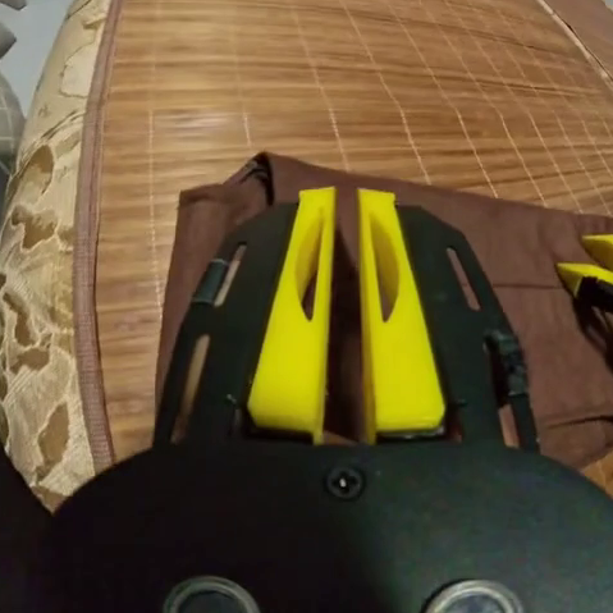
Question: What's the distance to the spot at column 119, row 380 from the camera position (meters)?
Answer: Maybe 0.198 meters.

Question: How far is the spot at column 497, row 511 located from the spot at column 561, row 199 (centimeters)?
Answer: The distance is about 40.6 centimeters.

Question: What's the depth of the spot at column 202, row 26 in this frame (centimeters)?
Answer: It's roughly 27.5 centimeters from the lens.

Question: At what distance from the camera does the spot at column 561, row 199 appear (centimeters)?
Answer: The camera is 33.0 centimeters from the spot at column 561, row 199.

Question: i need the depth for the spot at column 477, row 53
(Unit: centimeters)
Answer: Approximately 37.2 centimeters.

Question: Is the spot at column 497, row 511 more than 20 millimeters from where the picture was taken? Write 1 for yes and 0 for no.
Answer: 1

